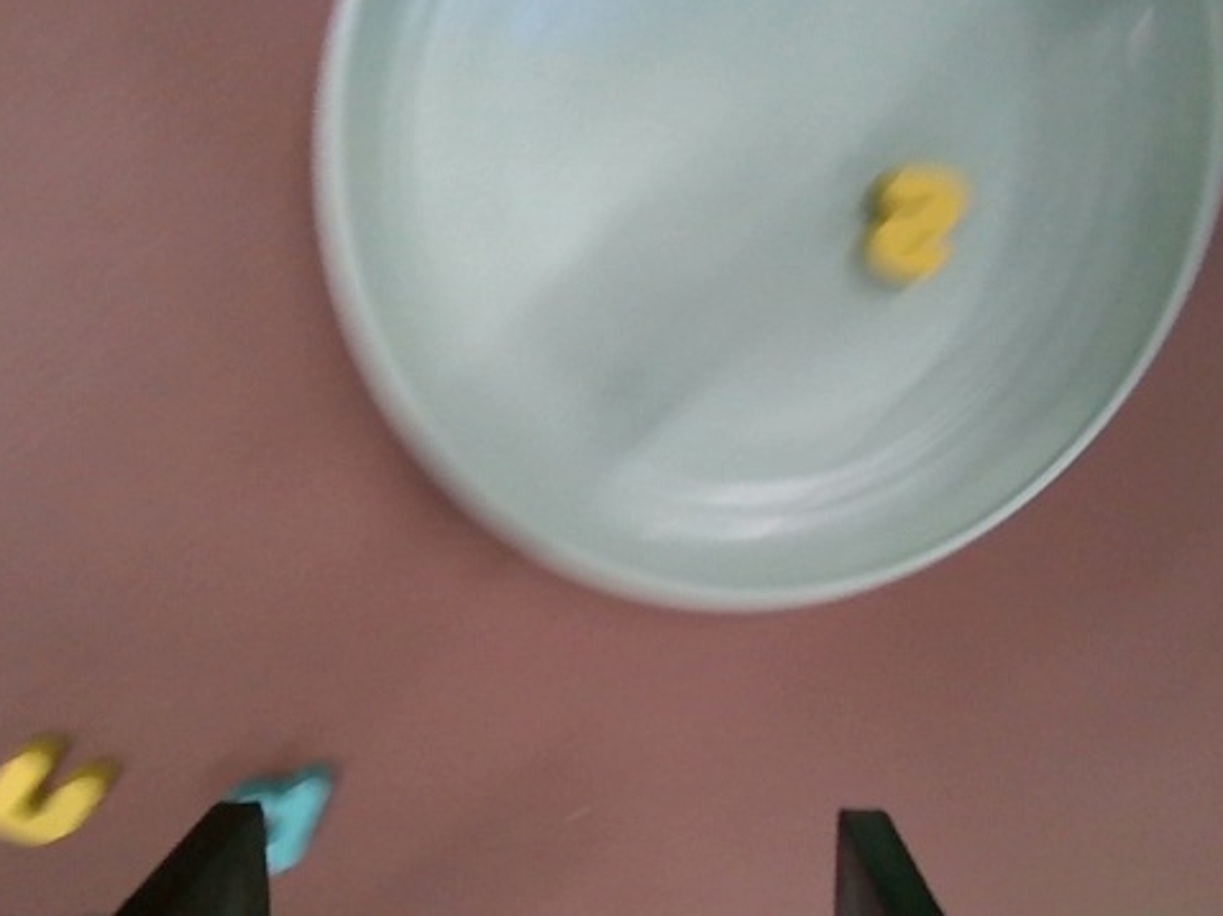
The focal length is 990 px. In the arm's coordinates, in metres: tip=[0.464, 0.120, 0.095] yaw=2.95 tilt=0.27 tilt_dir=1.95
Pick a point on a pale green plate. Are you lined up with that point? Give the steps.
Pale green plate: pixel (628, 78)
Where the gripper would land: (521, 568)
Error right in the image ≈ 0.028 m
Error up in the image ≈ 0.119 m
Image right, in the arm's axes = (cos(yaw), sin(yaw)) = (cos(2.95), sin(2.95)) = (-0.982, 0.190)
Image up, in the arm's axes = (-sin(yaw), cos(yaw)) = (-0.190, -0.982)
Move = error right × image right + error up × image up = 0.028 × (-0.982, 0.190) + 0.119 × (-0.190, -0.982) = (-0.050, -0.112) m
Goal = tip + move = (0.464, 0.120) + (-0.050, -0.112) = (0.414, 0.008) m
Distance to move = √((-0.050)² + (-0.112)²) = 0.123 m
Lined up (within 0.02 m)? 0.123 ≥ 0.02, so no
